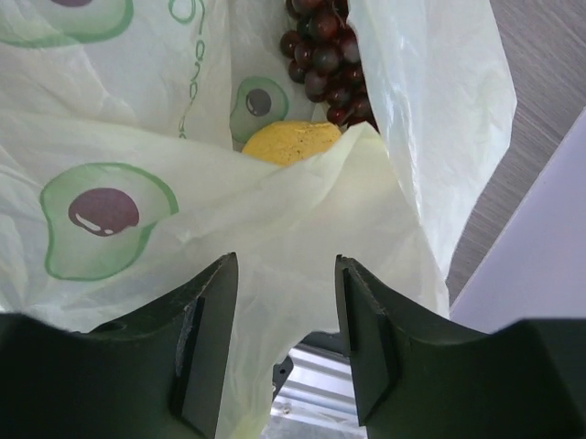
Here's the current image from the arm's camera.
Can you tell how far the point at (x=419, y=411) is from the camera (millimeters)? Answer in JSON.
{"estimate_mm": 62}

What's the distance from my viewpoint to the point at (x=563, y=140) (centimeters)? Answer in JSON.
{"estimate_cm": 39.7}

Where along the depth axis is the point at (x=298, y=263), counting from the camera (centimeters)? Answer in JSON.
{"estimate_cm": 33.3}

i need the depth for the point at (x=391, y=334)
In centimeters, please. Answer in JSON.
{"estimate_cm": 7.3}

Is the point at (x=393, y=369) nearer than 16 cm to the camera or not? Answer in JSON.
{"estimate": true}

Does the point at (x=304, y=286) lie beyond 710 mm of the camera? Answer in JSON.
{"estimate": false}

